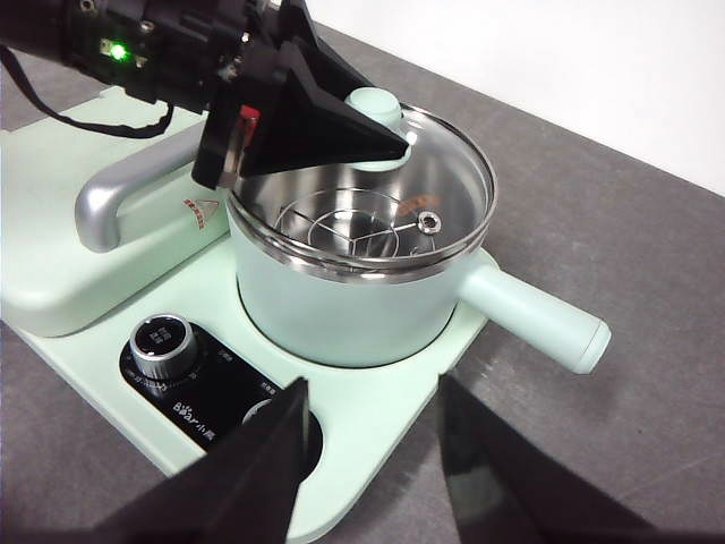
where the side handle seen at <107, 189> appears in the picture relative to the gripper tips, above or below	Above.
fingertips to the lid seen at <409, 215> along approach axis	21.0 centimetres.
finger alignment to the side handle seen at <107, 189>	Left by 14.8 centimetres and up by 1.0 centimetres.
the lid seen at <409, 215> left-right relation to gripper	Right.
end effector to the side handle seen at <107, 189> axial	18.0 centimetres.
